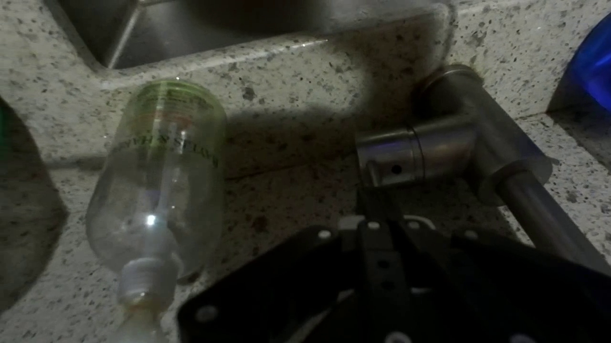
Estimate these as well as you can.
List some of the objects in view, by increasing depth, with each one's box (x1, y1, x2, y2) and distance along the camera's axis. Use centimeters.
- clear soap bottle: [85, 80, 226, 343]; 18.5 cm
- metal faucet: [356, 65, 611, 275]; 23.7 cm
- stainless steel sink: [46, 0, 432, 69]; 29.2 cm

